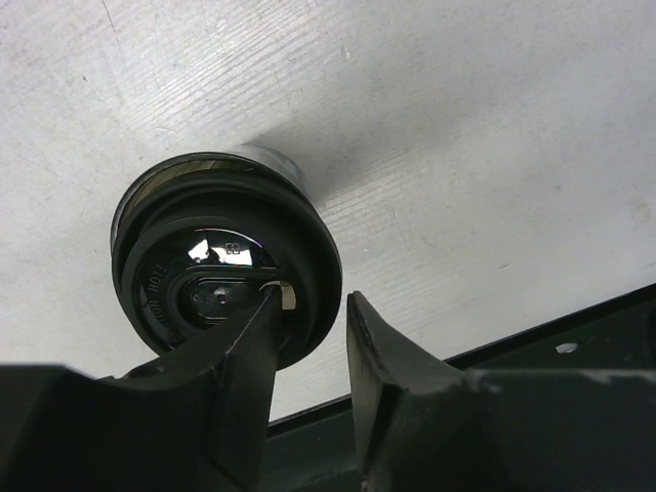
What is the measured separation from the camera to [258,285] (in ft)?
0.474

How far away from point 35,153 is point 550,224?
1.043 feet

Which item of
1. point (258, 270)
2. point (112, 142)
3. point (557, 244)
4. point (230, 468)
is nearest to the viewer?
point (230, 468)

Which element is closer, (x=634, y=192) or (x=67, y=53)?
(x=67, y=53)

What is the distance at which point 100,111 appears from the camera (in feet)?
0.746

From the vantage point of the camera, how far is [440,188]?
0.243 metres

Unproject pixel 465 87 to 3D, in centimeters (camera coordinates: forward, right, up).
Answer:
(21.9, 7.7, 8.9)

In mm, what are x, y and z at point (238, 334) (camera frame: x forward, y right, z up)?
(97, -21, -20)

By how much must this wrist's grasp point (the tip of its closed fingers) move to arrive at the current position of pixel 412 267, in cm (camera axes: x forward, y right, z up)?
(11.6, 6.2, 0.6)

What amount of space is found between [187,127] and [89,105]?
0.183 feet

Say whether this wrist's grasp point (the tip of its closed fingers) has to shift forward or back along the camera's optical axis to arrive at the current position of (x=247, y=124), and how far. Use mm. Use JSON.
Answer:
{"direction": "forward", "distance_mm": 80}

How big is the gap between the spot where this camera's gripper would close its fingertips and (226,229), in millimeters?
40

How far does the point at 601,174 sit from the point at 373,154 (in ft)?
0.448

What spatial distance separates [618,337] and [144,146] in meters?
0.344

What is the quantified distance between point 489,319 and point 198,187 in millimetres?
225

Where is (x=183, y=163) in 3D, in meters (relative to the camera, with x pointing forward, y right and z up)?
(0.144, -0.051, 0.031)

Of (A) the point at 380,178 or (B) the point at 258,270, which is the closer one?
(B) the point at 258,270

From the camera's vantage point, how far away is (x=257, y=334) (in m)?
0.110

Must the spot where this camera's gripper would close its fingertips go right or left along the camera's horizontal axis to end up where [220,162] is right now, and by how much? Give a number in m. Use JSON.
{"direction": "left", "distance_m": 0.032}

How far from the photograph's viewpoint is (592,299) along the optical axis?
0.273m

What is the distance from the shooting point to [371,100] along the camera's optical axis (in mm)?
223

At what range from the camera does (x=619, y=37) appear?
207mm

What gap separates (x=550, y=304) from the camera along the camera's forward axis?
275mm

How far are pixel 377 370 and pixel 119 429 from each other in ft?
0.146

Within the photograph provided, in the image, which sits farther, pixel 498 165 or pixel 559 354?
pixel 559 354

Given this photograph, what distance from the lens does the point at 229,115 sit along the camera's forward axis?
0.747ft

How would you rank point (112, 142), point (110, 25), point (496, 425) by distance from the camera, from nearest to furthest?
point (496, 425) < point (110, 25) < point (112, 142)
